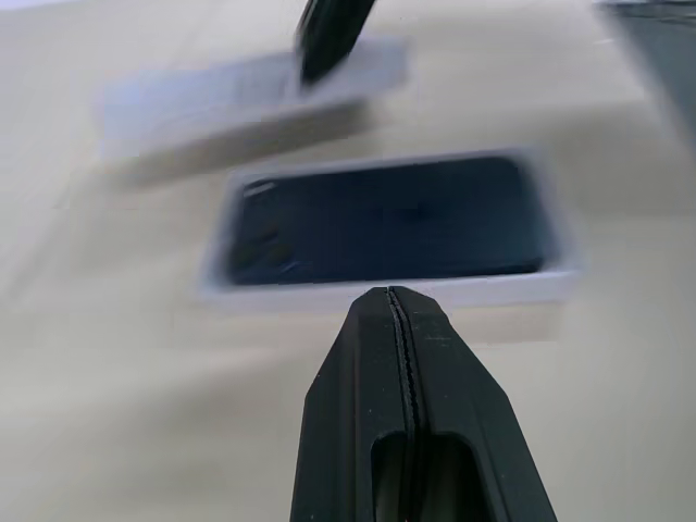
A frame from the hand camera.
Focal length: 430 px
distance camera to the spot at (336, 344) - 78 mm
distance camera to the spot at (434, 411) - 60 mm
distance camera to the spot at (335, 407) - 63 mm
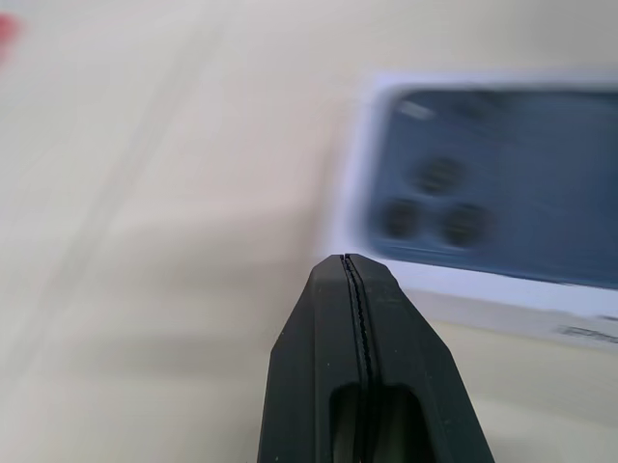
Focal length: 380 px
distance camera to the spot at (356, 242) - 117 mm
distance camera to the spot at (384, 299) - 72 mm
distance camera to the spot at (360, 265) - 85 mm
